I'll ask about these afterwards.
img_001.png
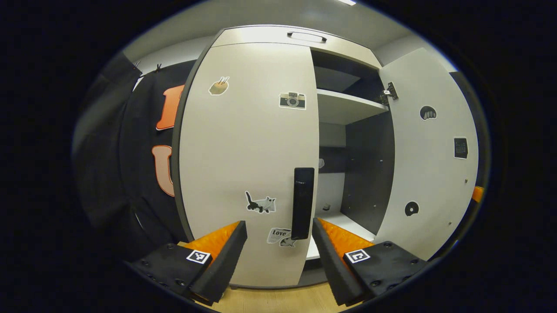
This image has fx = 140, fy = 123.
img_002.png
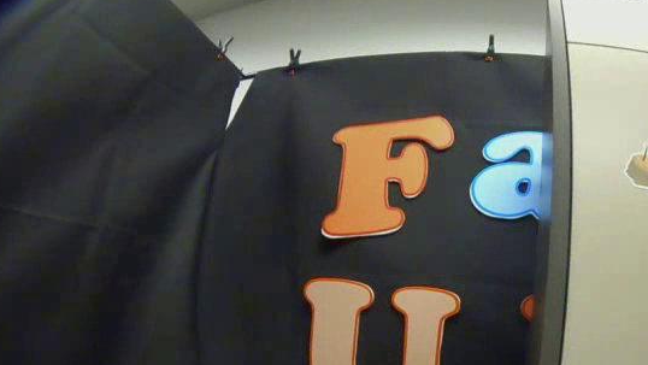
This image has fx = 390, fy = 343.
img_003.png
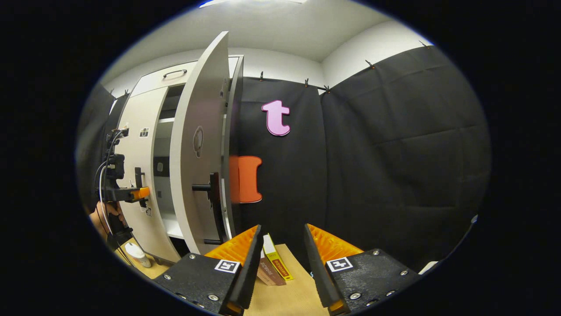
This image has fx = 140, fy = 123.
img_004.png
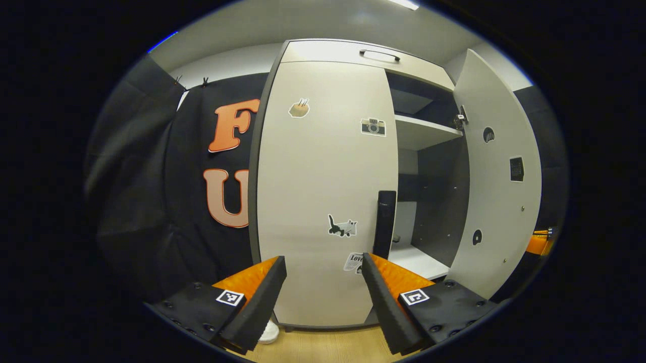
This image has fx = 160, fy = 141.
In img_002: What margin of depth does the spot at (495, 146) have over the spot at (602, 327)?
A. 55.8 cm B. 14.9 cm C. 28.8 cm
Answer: A. 55.8 cm
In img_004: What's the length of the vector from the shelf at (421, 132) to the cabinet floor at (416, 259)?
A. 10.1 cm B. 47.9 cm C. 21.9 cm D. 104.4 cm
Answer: B. 47.9 cm
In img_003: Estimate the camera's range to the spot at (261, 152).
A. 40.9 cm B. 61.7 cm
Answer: B. 61.7 cm
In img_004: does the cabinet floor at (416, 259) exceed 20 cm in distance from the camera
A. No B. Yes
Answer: B. Yes
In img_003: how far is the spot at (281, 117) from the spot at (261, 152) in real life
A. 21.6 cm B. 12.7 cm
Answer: A. 21.6 cm
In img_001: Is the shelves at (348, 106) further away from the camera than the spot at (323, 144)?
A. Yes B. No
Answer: B. No
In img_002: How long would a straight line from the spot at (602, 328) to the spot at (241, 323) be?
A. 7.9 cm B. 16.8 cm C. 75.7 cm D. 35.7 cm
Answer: C. 75.7 cm
